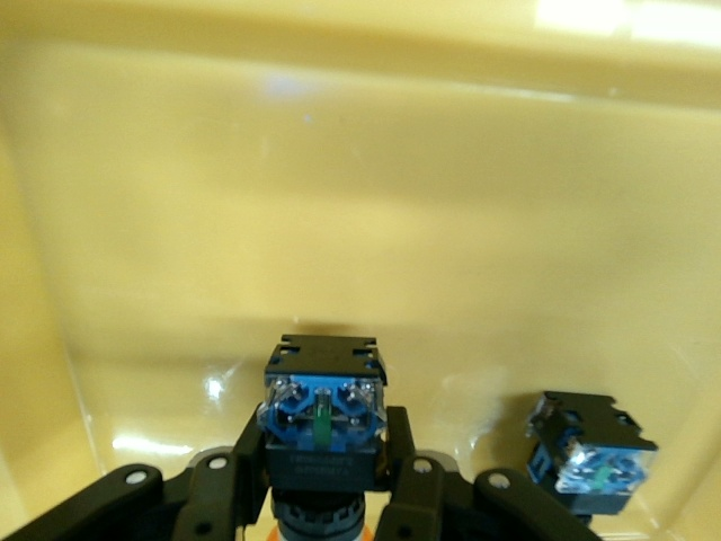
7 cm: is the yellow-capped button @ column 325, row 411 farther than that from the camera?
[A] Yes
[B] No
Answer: [A]
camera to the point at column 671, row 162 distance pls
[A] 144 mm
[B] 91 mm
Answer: [A]
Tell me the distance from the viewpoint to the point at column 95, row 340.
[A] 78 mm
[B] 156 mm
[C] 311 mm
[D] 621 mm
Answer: [B]
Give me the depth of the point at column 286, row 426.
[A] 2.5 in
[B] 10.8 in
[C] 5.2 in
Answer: [C]
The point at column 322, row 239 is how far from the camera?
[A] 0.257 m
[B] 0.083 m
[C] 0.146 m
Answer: [C]
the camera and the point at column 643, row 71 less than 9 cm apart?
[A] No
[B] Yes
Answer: [A]
